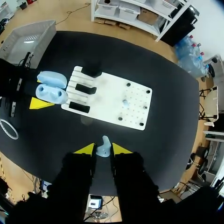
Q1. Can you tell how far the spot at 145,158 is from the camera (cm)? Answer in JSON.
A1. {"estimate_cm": 34.2}

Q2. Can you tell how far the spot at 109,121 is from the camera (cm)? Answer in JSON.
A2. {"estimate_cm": 31.8}

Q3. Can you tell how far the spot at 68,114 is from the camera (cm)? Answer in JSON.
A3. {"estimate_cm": 30.2}

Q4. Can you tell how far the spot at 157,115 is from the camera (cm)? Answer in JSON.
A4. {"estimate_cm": 35.4}

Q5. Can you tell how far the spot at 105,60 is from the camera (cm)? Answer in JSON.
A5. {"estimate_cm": 32.8}

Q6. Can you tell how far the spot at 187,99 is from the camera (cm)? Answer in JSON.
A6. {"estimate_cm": 39.1}

